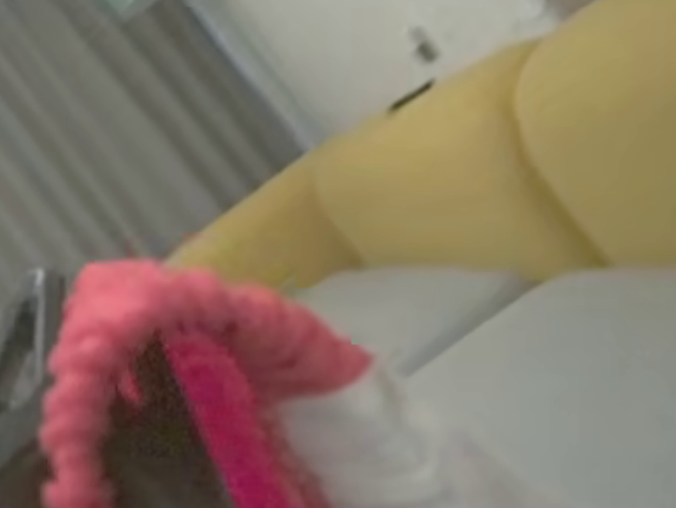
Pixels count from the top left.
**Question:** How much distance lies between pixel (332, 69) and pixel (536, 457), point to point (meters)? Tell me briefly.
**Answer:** approx 1.99 meters

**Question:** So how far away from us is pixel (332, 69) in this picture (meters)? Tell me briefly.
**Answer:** It's about 2.84 meters away.

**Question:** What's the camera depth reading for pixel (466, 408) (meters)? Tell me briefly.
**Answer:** Close to 1.26 meters.

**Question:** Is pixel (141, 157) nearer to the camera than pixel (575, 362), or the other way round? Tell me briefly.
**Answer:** The closer one is pixel (575, 362).

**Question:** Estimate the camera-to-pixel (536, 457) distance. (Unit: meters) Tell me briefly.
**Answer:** Depth: 1.04 meters.

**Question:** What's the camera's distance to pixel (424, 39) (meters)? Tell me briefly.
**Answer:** 2.24 meters.

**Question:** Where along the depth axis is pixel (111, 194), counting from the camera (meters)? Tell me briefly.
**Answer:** About 3.44 meters from the camera.

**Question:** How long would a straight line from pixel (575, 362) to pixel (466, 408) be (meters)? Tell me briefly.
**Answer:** About 0.15 meters apart.

